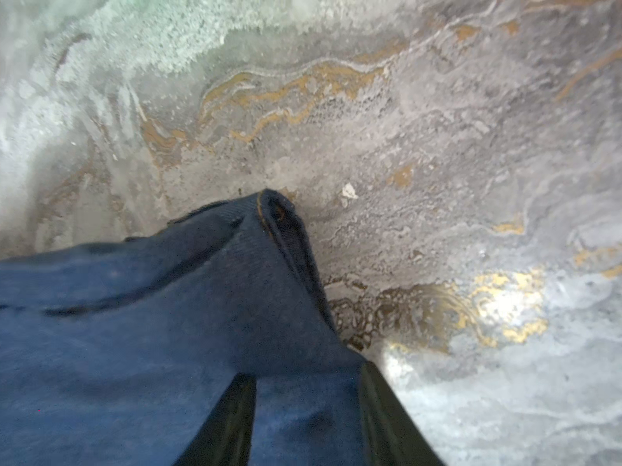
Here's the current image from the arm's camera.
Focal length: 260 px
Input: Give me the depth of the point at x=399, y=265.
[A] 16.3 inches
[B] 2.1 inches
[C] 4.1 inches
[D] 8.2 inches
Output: C
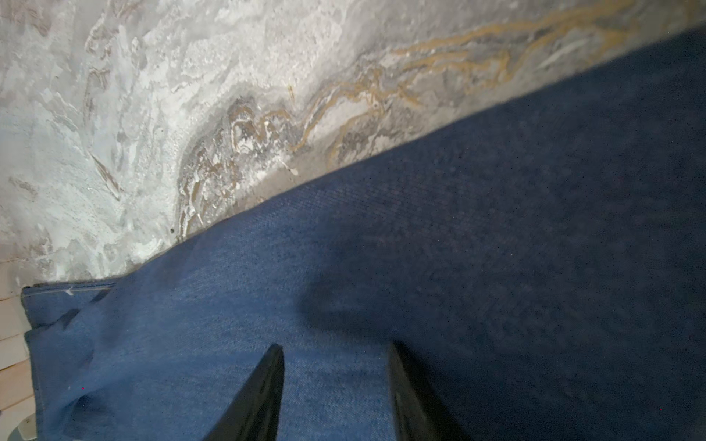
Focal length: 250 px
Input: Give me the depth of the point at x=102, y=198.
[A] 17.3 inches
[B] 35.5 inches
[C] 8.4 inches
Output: C
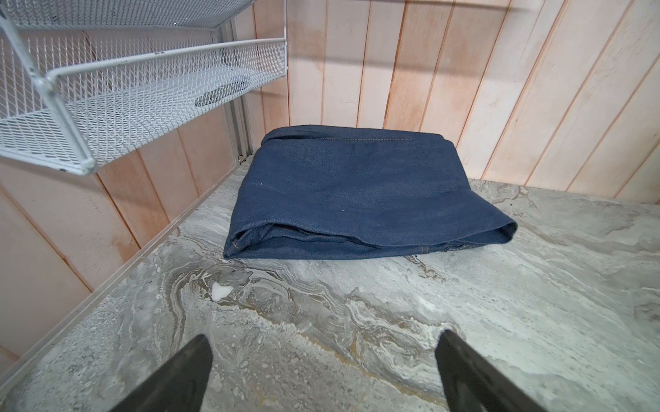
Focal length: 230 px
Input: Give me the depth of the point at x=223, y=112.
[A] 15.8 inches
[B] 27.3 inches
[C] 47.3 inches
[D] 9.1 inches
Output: A
